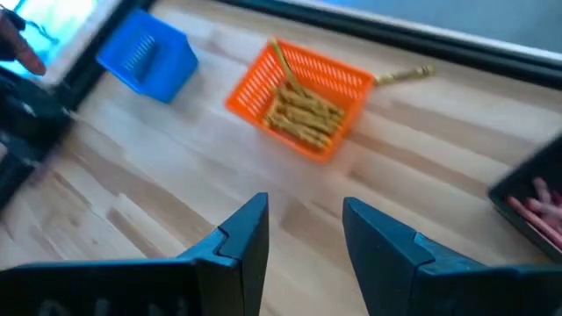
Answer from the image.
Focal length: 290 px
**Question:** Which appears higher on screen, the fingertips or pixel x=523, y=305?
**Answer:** the fingertips

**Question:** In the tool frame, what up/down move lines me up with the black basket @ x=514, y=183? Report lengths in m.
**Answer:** 0.055m down

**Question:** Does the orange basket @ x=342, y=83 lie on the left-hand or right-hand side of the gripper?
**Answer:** right

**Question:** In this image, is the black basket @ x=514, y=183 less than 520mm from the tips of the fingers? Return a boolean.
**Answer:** true

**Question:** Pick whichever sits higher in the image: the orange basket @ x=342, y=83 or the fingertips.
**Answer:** the orange basket @ x=342, y=83

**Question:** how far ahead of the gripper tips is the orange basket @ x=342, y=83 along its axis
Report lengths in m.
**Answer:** 0.265m

